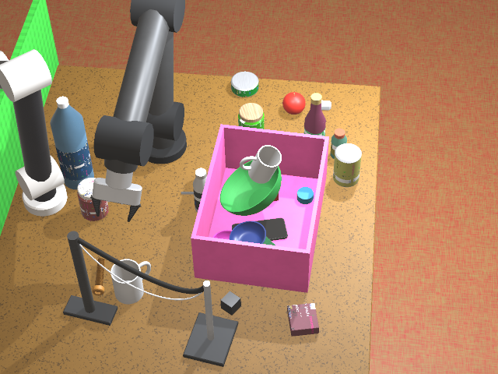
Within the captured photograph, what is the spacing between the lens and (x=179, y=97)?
3129 millimetres

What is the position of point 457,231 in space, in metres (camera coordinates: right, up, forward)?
(0.750, -0.158, 3.685)

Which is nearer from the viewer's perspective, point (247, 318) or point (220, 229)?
point (247, 318)

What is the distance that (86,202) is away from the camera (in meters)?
2.751

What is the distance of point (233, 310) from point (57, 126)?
0.677m

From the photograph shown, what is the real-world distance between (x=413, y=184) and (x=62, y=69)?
1398 millimetres

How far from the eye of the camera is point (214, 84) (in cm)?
316.3

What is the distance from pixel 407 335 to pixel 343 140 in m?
0.842

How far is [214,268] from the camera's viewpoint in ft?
8.671

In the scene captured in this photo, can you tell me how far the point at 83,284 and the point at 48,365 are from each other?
21.9cm

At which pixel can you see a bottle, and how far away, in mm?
[71,144], 2752 mm

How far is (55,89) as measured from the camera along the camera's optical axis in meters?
3.157

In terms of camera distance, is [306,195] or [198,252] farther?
[306,195]

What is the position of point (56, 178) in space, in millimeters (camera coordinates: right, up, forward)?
(-522, 22, 2773)

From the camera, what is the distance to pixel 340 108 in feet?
10.129

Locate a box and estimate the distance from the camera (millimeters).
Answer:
[303,319], 2568 millimeters

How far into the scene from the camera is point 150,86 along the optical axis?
8.441ft

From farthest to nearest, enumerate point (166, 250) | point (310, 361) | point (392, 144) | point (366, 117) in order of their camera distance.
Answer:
1. point (392, 144)
2. point (366, 117)
3. point (166, 250)
4. point (310, 361)

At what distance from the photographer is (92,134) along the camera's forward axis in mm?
3032
